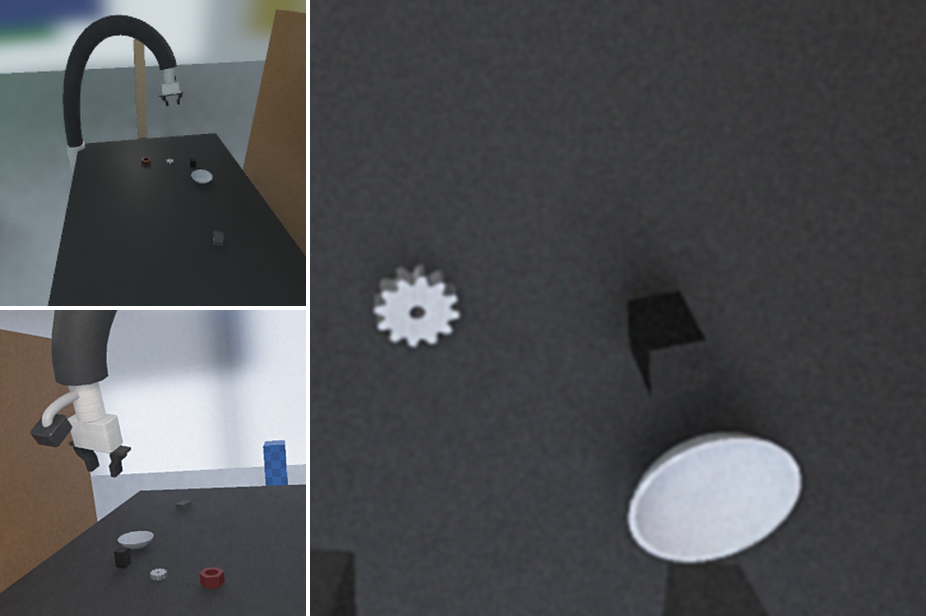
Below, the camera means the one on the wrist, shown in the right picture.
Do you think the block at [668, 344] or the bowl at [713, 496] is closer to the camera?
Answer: the block
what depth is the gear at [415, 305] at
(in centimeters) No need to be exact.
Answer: 35 centimeters
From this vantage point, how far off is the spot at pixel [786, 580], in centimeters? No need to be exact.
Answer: 53 centimeters
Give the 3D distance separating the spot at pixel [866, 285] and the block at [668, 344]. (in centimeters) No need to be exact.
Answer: 11 centimeters
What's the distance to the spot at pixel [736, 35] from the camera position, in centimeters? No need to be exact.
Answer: 33 centimeters
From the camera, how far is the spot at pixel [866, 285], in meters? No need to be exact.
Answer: 0.41 meters
